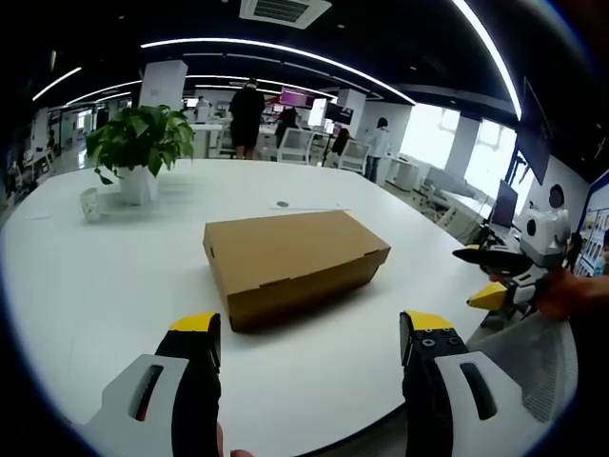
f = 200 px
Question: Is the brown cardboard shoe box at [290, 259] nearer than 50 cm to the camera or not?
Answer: yes

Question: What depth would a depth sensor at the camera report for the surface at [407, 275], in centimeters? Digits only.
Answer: 44.3

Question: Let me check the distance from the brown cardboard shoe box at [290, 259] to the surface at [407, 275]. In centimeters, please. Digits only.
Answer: 32.2

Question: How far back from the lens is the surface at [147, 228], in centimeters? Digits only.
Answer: 37.0

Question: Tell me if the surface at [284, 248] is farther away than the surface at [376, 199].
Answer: no

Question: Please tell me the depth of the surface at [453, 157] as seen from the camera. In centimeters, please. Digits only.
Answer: 392.7

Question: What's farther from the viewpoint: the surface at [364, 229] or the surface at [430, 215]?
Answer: surface at [430, 215]

